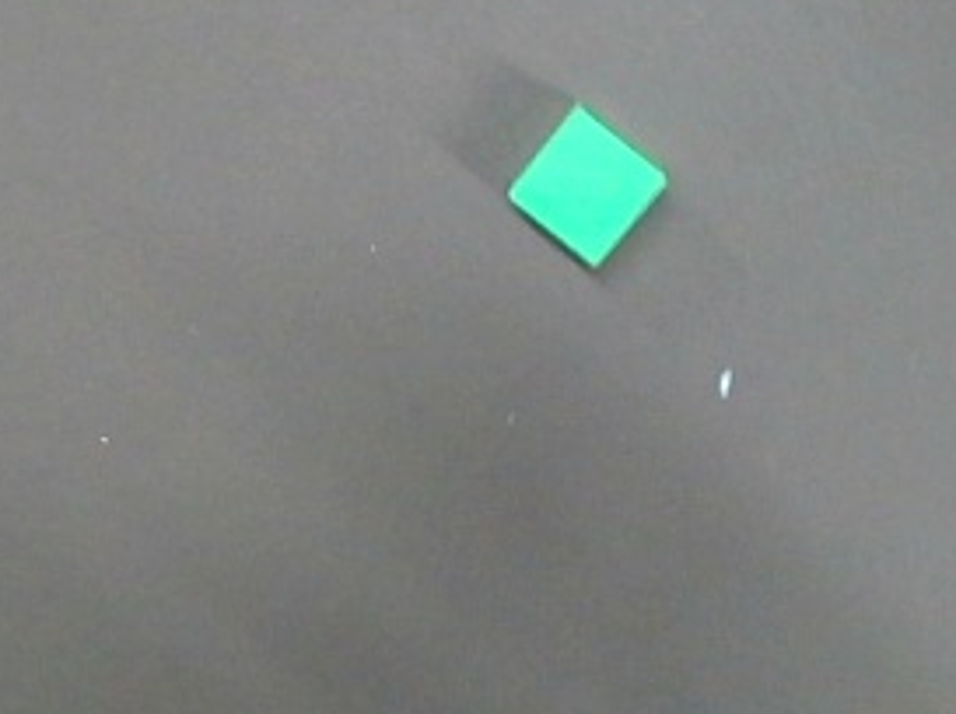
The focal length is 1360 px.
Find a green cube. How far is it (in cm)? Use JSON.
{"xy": [586, 183], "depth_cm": 44.0}
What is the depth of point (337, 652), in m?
0.51
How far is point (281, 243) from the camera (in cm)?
47.4
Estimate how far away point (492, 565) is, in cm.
49.2
